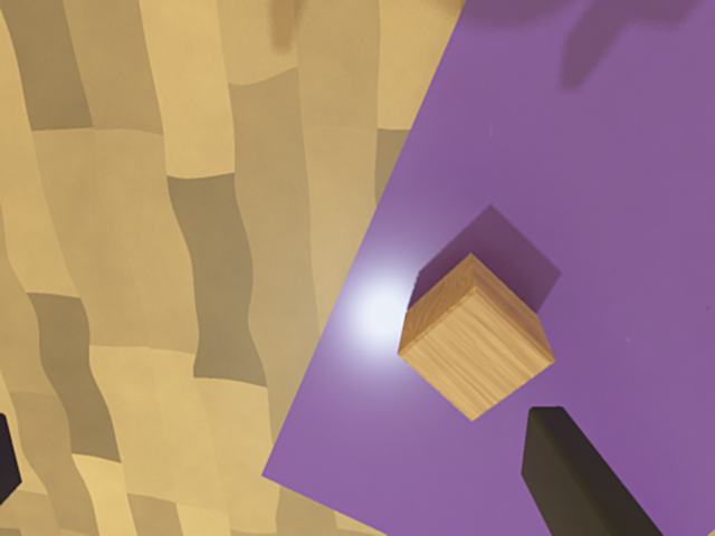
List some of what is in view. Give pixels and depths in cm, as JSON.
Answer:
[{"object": "block", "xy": [474, 338], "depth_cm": 17.2}]

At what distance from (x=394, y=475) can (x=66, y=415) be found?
204 millimetres

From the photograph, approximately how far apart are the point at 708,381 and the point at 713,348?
0.016m

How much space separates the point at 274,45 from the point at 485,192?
0.106 metres

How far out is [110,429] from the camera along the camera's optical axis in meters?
0.282

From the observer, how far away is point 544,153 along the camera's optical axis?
0.185 metres

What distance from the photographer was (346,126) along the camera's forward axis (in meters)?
0.196

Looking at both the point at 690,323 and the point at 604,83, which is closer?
the point at 604,83

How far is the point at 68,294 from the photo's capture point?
0.253m

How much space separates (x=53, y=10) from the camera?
7.96 inches

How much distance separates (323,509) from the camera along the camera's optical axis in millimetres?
273

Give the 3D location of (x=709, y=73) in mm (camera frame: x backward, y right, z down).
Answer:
(-166, 126, -70)

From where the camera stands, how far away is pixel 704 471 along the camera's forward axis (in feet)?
0.718

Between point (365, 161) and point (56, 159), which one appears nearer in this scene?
point (365, 161)

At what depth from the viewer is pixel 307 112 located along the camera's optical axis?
0.197 metres

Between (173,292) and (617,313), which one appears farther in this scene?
(173,292)

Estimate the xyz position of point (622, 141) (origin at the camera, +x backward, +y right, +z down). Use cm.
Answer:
(-17.8, 10.2, -4.9)

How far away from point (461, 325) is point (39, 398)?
0.266 meters
